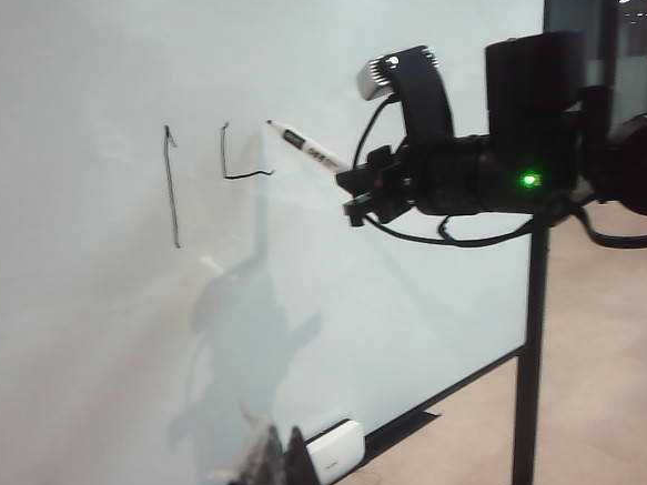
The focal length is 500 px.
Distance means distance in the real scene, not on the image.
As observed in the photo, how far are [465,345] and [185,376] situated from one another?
48.5 cm

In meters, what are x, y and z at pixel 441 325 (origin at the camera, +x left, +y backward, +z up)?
(-0.184, -0.786, -0.130)

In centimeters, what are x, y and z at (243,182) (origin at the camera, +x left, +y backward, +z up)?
(8.4, -53.3, 6.3)

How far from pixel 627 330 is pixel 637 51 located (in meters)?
2.669

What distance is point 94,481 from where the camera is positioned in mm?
506

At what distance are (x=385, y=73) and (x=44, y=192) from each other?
296 millimetres

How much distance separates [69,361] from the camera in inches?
18.41

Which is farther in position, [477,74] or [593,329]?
[593,329]

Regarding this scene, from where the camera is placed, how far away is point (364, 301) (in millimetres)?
676

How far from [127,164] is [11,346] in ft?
0.606

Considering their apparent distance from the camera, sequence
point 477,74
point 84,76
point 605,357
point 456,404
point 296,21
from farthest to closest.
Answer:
point 605,357, point 456,404, point 477,74, point 296,21, point 84,76

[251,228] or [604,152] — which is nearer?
[604,152]

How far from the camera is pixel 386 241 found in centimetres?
67.7

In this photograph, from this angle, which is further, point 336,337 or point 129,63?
point 336,337

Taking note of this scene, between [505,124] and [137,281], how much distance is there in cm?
35.9

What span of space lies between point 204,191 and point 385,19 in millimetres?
301

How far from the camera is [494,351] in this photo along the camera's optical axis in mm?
893

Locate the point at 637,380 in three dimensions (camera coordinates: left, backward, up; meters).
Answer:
(-1.210, -1.932, -0.531)

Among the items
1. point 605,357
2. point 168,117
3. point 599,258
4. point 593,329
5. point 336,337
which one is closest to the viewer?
point 168,117

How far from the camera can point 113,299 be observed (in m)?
0.479

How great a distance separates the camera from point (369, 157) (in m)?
0.397

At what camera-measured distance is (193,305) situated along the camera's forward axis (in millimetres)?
529

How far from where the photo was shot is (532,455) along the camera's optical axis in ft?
3.416
